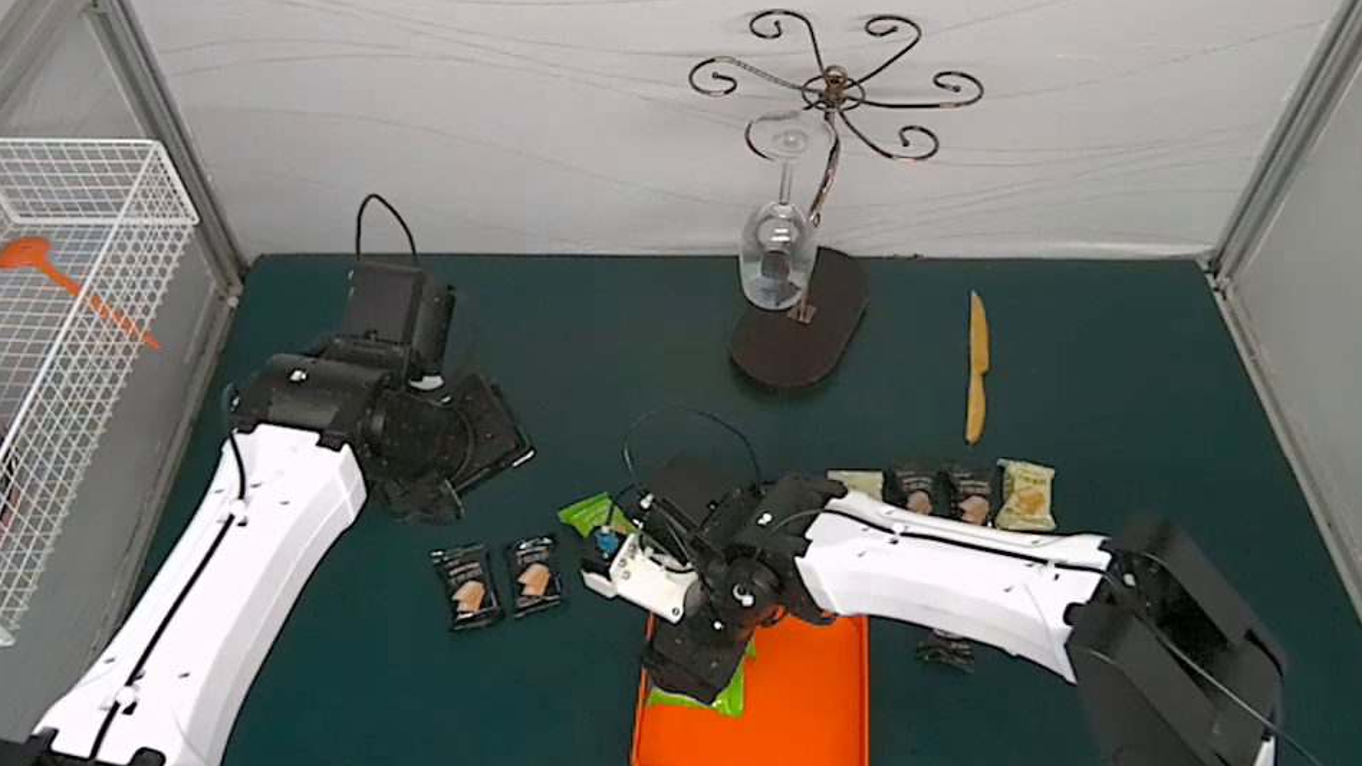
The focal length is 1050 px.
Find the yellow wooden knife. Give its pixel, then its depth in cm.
(979, 341), 116.5 cm
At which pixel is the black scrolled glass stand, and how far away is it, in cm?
(795, 349), 115.5 cm
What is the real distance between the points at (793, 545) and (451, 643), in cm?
44.1
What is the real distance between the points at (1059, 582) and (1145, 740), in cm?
8.1
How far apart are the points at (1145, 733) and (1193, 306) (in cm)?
84.2
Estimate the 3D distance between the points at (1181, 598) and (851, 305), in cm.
68.7
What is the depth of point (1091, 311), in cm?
120.0
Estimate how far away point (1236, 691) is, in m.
0.521
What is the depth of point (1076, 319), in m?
1.192
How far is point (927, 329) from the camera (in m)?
1.178
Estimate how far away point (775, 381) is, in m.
1.103
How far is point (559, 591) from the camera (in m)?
0.954
